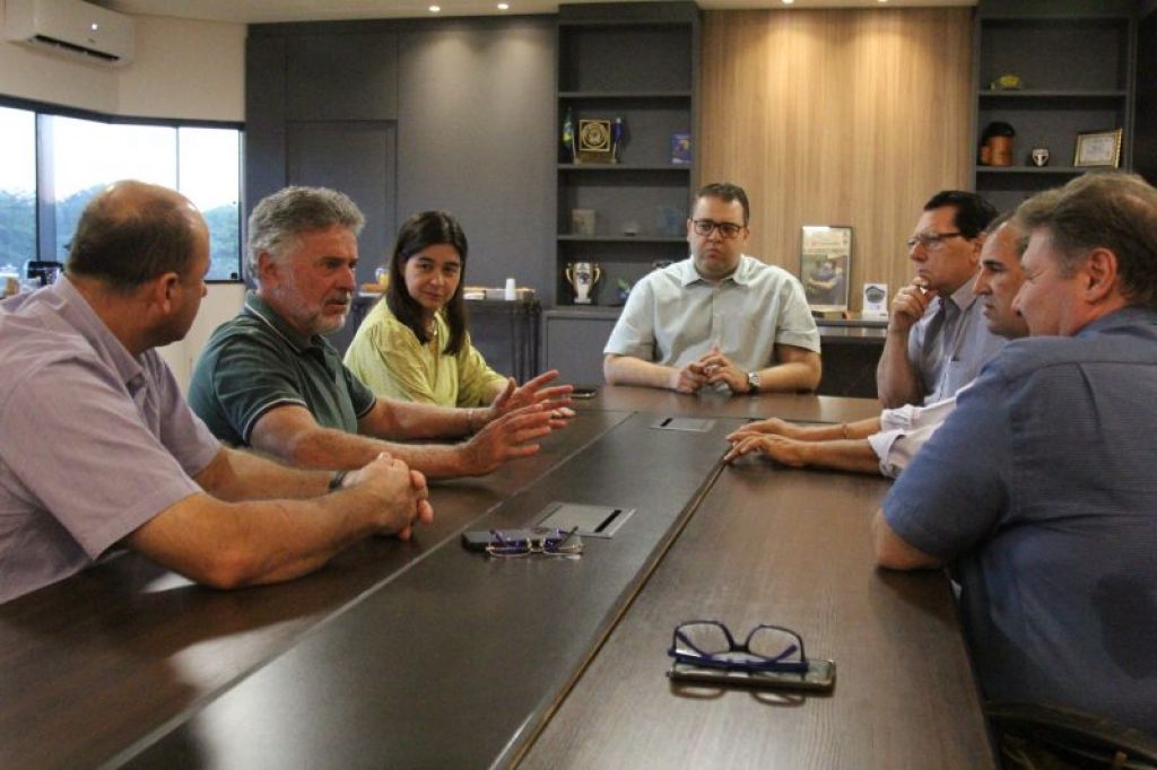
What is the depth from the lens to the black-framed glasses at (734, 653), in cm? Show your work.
Opposite edges: (669, 647), (807, 658)
Physical span parallel to the image plane: about 15.9 cm
Span in pixels = sqrt((807 - 669)^2 + (658 - 647)^2) = 138 px
Focal length: about 1180 px
Distance from the camera = focal length * physical span / span in pixels = 1180 * 15.9 / 138 = 136.0 cm
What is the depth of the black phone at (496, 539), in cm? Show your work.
Opposite edges: (461, 539), (530, 536)
Physical span parallel to the image plane: about 10.7 cm
Span in pixels = sqrt((530 - 461)^2 + (539 - 536)^2) = 69 px
Distance from the camera = focal length * physical span / span in pixels = 1180 * 10.7 / 69 = 183.0 cm
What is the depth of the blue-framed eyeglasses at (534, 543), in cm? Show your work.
Opposite edges: (485, 547), (582, 543)
Physical span parallel to the image plane: about 14.8 cm
Span in pixels = sqrt((582 - 485)^2 + (547 - 543)^2) = 97 px
Distance from the camera = focal length * physical span / span in pixels = 1180 * 14.8 / 97 = 180.0 cm
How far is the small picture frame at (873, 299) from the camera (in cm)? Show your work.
Opposite edges: (874, 282), (874, 320)
Physical span parallel to the image plane: about 24.2 cm
Span in pixels = 320 - 282 = 38 px
Distance from the camera = focal length * physical span / span in pixels = 1180 * 24.2 / 38 = 751.5 cm
